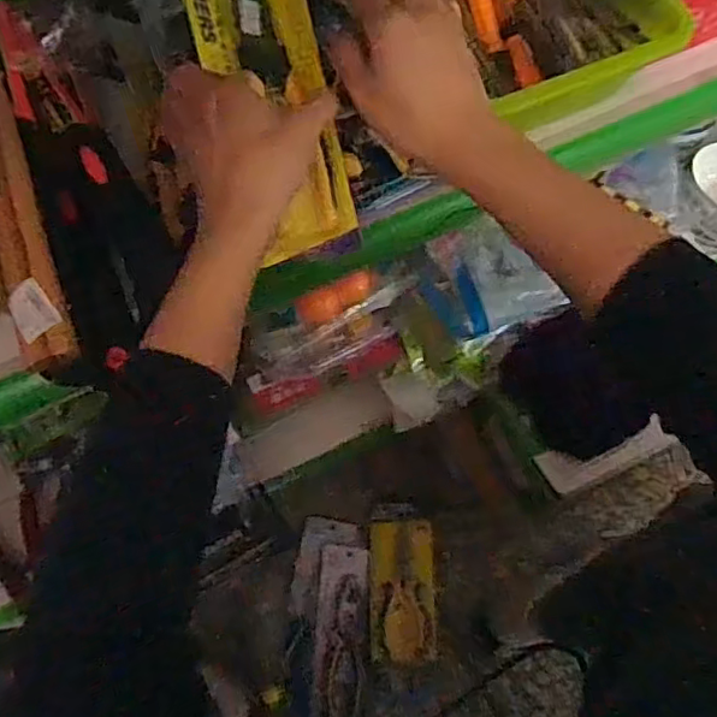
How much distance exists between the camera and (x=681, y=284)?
0.83 meters

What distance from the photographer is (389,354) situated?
2.493 feet

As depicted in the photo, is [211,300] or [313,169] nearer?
[211,300]

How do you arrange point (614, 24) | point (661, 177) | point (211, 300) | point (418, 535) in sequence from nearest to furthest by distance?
point (211, 300)
point (614, 24)
point (661, 177)
point (418, 535)

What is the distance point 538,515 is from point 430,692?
24.7cm

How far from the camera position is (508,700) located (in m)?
0.81

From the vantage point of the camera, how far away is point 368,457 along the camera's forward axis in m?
0.87

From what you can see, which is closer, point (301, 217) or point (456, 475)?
point (301, 217)

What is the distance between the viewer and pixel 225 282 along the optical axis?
37.8 cm

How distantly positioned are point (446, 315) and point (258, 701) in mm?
475

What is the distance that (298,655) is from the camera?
0.81 m

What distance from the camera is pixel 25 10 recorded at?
48.7 cm

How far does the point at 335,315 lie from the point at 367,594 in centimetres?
37.2

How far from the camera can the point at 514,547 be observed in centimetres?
87.7

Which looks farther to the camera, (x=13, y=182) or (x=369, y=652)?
(x=369, y=652)

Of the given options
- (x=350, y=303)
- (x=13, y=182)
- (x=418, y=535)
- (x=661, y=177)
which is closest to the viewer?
(x=13, y=182)

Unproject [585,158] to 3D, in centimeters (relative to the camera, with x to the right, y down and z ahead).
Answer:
(22.7, -20.0, 71.3)

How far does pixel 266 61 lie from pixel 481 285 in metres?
0.35

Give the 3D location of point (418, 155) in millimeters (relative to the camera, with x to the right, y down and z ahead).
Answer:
(34, -117, 411)

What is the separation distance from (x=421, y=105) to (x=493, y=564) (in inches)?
24.89

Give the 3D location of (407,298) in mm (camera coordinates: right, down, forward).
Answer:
(51, -62, 739)

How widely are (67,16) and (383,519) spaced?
2.045 feet

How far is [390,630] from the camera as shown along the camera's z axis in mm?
834
